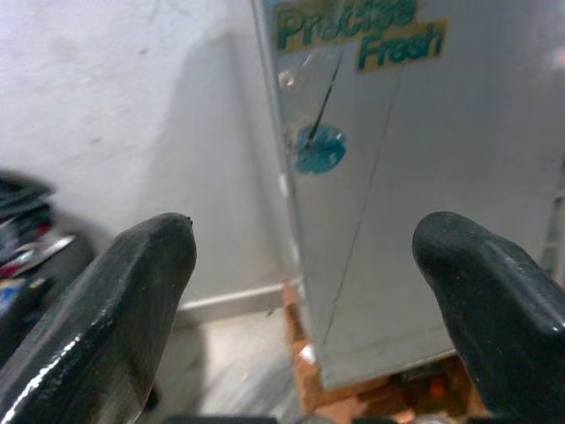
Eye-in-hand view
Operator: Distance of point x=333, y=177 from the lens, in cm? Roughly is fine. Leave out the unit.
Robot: 48
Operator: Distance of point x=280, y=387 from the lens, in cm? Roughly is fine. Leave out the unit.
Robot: 93
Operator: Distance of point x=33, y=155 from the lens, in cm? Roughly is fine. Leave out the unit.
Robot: 88
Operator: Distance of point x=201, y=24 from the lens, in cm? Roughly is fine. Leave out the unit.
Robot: 80
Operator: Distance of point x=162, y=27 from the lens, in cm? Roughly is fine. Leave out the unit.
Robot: 80
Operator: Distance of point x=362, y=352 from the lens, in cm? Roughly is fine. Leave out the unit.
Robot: 65
